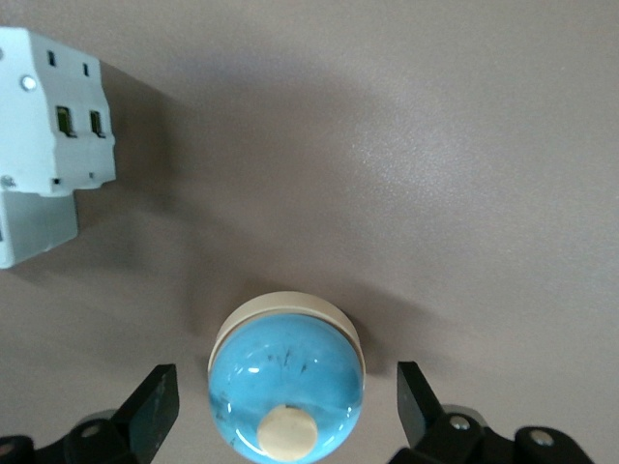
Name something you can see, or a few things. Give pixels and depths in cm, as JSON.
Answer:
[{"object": "grey breaker", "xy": [44, 185], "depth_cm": 10.7}, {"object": "blue bell", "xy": [286, 379], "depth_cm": 12.3}]

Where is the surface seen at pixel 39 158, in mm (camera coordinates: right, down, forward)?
(-77, -21, 105)

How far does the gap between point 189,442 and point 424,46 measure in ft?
0.62

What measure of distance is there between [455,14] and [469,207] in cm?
6.9

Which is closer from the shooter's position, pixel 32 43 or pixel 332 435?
pixel 32 43

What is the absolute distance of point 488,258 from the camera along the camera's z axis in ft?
0.50

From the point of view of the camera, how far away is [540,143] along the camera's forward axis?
140 millimetres

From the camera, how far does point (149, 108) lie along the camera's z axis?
0.13 m

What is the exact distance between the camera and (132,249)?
14.5cm

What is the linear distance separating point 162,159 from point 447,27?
112 millimetres

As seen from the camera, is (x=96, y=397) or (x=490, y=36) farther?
(x=96, y=397)

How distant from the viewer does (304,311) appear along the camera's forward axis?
0.14m

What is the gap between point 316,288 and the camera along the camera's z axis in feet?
0.50

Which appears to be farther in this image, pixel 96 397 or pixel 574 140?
pixel 96 397

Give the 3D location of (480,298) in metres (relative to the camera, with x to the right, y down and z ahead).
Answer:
(0.070, 0.027, 0.156)

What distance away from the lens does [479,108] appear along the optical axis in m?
0.14

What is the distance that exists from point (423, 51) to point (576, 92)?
6.0 centimetres

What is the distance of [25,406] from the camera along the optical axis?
6.34 inches
